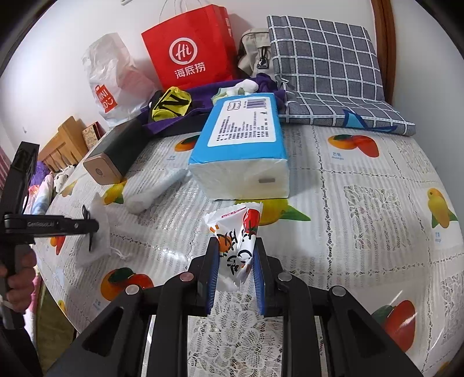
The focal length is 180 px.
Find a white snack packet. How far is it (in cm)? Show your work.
Pixel: (234, 224)
Endpoints: (232, 205), (245, 279)
Size in pixels = √((245 − 232)² + (279 − 205)²) = 75 px
Actual size ≈ 5.2 cm
Distance = focal length × actual size / size in pixels = 180 × 5.2 / 75 = 12.5 cm
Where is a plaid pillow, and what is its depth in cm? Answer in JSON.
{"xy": [326, 64], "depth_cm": 27.2}
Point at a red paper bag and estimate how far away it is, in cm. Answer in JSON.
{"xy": [190, 49], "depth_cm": 34.3}
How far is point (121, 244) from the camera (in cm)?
18.0
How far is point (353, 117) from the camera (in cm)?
22.0
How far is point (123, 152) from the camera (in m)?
0.266
